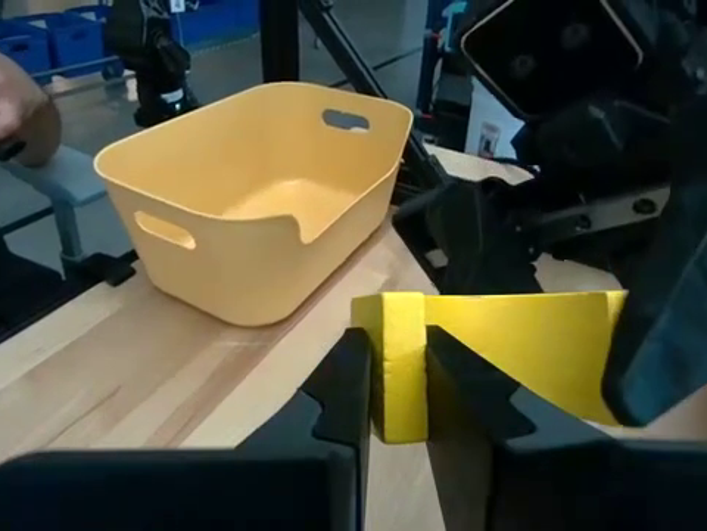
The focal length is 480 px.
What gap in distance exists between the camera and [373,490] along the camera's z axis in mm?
288

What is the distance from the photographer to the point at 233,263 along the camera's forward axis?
0.341 meters

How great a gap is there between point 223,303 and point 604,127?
29.9 centimetres

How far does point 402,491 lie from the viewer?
289mm

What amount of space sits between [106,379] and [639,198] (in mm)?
351

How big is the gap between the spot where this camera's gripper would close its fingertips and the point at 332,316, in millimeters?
306

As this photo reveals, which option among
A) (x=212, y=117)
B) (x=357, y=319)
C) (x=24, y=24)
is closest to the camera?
(x=357, y=319)

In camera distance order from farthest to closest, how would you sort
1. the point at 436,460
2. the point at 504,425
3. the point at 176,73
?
the point at 176,73 > the point at 436,460 > the point at 504,425

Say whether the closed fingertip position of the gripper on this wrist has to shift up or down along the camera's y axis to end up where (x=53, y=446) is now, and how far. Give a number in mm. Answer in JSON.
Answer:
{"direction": "down", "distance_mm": 98}

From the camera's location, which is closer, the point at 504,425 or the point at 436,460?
the point at 504,425

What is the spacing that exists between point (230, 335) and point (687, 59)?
0.338 m

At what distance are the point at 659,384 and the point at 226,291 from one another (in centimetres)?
31.1

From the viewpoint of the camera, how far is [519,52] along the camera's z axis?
15.9 cm

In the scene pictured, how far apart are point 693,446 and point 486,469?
0.098ft

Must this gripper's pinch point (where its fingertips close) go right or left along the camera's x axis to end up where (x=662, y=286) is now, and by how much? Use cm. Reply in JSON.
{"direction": "right", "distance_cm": 5.9}

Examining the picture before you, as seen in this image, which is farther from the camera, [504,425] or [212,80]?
[212,80]

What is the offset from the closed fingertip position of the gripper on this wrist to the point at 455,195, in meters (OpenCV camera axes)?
(0.031, -0.046, 0.072)

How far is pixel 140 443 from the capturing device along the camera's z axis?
0.305 metres

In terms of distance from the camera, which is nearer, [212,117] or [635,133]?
[635,133]

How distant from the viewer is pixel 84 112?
280.7cm

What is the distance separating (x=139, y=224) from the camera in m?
0.362

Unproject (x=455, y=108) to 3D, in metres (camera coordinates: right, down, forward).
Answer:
(0.524, -0.805, 2.446)

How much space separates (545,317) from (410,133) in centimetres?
45.8

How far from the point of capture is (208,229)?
12.58 inches

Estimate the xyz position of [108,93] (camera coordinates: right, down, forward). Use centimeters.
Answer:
(-164.7, -115.2, 312.6)

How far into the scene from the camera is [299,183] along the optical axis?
58.6cm

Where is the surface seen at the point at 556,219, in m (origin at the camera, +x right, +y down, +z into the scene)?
(0.073, -0.017, 0.173)
